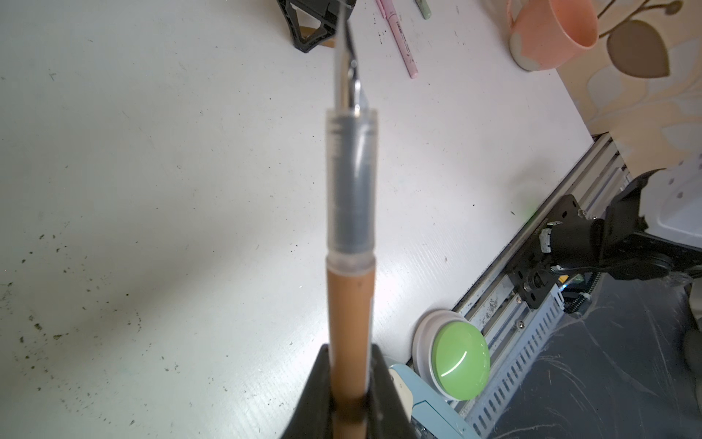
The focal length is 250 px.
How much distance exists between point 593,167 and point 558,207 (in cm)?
15.4

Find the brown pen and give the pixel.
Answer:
(351, 322)

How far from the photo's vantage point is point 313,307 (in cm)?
24.5

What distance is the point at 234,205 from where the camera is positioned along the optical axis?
0.233m

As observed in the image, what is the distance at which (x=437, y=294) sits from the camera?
298 mm

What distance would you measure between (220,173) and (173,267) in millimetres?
88

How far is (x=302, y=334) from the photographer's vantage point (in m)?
0.238

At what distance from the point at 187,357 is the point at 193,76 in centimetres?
24.0

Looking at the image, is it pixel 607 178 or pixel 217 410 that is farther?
pixel 607 178

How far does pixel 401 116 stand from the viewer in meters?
0.317

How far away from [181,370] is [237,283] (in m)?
0.074

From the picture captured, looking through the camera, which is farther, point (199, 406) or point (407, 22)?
point (407, 22)

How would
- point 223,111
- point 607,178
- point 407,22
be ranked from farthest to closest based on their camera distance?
point 607,178 → point 407,22 → point 223,111

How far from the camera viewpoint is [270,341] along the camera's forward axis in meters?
0.228

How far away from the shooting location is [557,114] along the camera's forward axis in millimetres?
438

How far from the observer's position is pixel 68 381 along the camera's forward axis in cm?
17.8

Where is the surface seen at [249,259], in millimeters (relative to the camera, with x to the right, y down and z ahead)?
(-95, 36, 231)

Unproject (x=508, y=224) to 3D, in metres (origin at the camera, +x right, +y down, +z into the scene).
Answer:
(0.230, 0.007, 0.356)
